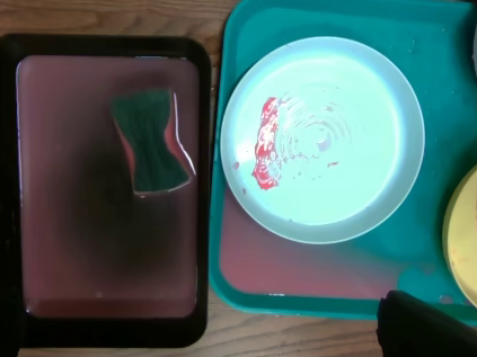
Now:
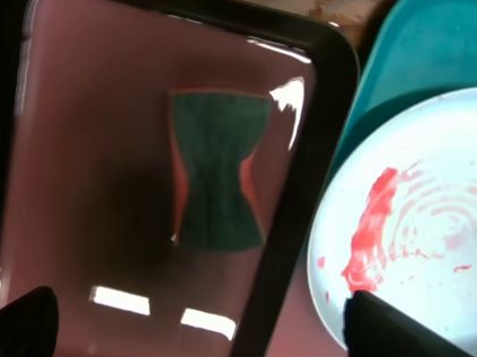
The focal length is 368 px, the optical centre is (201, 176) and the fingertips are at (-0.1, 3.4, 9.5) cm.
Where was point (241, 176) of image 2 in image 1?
[164, 136]
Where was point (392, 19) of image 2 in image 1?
[231, 25]
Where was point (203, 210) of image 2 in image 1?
[145, 166]
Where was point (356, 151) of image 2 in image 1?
[246, 87]
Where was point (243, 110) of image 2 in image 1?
[152, 97]
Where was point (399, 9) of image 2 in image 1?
[233, 18]
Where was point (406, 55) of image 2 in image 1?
[250, 41]
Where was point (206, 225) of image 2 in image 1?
[149, 175]
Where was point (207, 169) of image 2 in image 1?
[141, 139]
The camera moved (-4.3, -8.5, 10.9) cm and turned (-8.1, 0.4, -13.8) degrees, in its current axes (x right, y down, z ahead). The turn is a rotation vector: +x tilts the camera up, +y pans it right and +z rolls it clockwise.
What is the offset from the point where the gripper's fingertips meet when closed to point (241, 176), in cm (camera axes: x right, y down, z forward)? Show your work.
Same point in image 1: (164, 136)
Lens distortion: small
With the camera's turn undone = (164, 136) rotated by (8.1, -0.4, 13.8) degrees = (178, 74)
Disparity in y = 74 - 176 = -102 px
Pixels from centre = 74 - 176 = -102 px
Depth = (focal length * move down - pixels from centre * move ahead) / disparity = (368 * (-8.5) - (-102) * 10.9) / (-102) = (-3128 - (-1111.8)) / (-102) = -2016.2 / (-102) = 19.8 cm
Right of the camera = (x - centre x) * depth / focal length = (241 - 201) * 19.8 / 368 = 2.2 cm
Down from the camera = (y - centre y) * depth / focal length = (176 - 176) * 19.8 / 368 = 0.0 cm
Offset = (right, down, depth) - fingertips = (2.2, 0.0, 19.8) - (-0.1, 3.4, 9.5) = (2.3, -3.4, 10.3) cm
Between the fingers? no
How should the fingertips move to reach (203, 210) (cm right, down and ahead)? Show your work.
Same point in image 1: (145, 166)
Lens distortion: small
With the camera's turn undone = (145, 166) rotated by (8.1, -0.4, 13.8) degrees = (152, 100)
Disparity in y = 100 - 210 = -110 px
Pixels from centre = 100 - 176 = -76 px
Depth = (focal length * move down - pixels from centre * move ahead) / disparity = (368 * (-8.5) - (-76) * 10.9) / (-110) = (-3128 - (-828.4)) / (-110) = -2299.6 / (-110) = 20.9 cm
Right of the camera = (x - centre x) * depth / focal length = (203 - 201) * 20.9 / 368 = 0.1 cm
Down from the camera = (y - centre y) * depth / focal length = (210 - 176) * 20.9 / 368 = 1.9 cm
Offset = (right, down, depth) - fingertips = (0.1, 1.9, 20.9) - (-0.1, 3.4, 9.5) = (0.2, -1.5, 11.4) cm
Between the fingers? no
